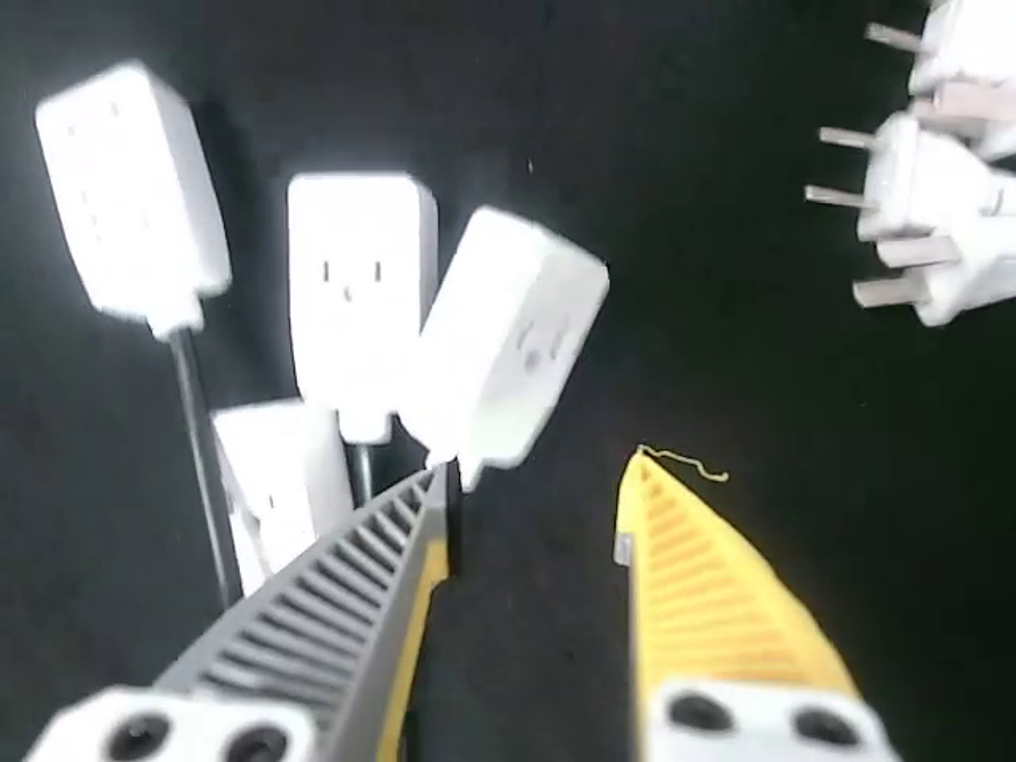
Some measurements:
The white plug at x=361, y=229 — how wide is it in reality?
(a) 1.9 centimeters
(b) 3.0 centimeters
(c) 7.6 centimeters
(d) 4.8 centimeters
b
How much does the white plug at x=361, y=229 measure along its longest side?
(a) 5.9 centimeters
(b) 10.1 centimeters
a
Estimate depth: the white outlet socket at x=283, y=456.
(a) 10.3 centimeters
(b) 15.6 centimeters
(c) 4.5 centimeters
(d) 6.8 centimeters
b
